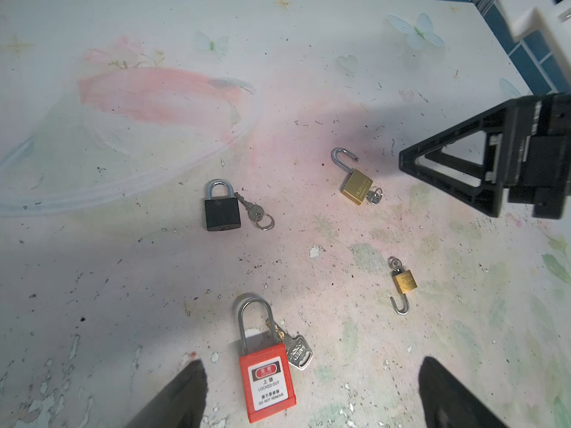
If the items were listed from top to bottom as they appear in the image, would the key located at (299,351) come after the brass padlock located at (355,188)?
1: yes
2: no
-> 1
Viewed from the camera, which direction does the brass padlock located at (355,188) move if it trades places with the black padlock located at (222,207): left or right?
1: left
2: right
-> 1
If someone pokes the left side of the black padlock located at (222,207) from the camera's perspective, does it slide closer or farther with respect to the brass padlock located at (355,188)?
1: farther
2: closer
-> 2
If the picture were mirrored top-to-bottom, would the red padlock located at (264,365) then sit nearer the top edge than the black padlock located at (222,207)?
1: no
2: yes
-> 2
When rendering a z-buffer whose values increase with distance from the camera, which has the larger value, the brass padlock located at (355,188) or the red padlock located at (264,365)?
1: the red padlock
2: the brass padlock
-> 2
